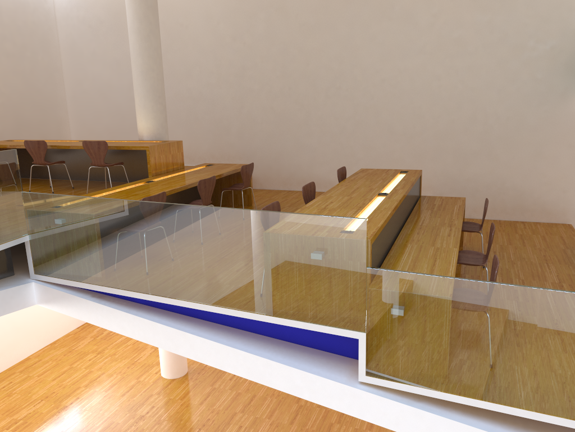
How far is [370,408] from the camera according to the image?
332cm

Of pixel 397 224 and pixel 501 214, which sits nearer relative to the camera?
pixel 397 224

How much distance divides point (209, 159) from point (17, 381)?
16.0 feet

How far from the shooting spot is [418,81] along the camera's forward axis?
23.8ft

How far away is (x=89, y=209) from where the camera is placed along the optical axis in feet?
13.5

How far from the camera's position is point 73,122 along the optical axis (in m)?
9.63

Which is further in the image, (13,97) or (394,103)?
(13,97)

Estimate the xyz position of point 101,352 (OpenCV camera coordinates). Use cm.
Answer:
(-341, 251, 913)

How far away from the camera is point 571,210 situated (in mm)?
6927

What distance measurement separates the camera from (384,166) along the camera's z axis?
7.71 metres

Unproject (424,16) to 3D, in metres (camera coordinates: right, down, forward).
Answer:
(1.93, -2.82, 7.03)

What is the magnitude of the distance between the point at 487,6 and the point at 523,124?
1.67m

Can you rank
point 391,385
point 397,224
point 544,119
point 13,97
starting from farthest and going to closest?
point 13,97
point 544,119
point 397,224
point 391,385

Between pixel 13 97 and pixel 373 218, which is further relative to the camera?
pixel 13 97

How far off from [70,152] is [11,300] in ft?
12.2

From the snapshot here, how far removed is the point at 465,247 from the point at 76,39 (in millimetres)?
7725

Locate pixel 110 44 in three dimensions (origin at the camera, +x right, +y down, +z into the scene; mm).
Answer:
(-3182, -3071, 8943)

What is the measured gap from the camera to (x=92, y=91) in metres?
9.31

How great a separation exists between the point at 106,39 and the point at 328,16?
413 cm

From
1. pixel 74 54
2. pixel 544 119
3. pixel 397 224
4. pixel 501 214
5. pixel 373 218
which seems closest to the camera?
pixel 373 218

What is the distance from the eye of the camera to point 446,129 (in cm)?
727

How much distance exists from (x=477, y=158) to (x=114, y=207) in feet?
17.4

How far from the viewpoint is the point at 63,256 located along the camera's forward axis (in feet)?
14.4
